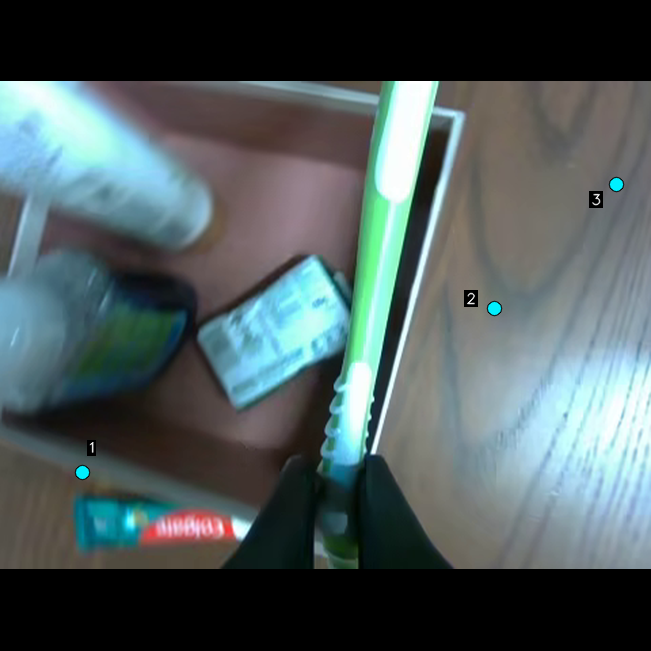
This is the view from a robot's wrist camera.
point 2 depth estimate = 26 cm
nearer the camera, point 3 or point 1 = Point 3
